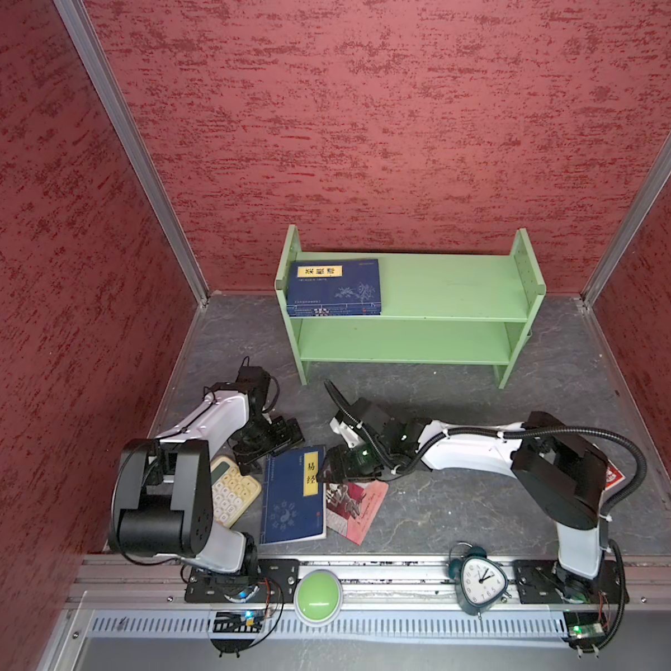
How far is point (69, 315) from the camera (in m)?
0.730
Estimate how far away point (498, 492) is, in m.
0.865
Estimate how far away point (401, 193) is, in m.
0.997
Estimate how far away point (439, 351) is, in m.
0.933
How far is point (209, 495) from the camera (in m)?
0.485
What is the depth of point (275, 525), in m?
0.809
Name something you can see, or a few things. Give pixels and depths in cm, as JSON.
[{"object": "green wooden two-tier shelf", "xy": [478, 307], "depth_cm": 81.3}]
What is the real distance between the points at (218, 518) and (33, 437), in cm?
34.8
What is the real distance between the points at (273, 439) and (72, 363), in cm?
38.8
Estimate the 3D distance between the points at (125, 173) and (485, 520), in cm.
107.8
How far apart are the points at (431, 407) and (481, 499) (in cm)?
23.6
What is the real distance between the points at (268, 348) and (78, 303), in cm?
45.1
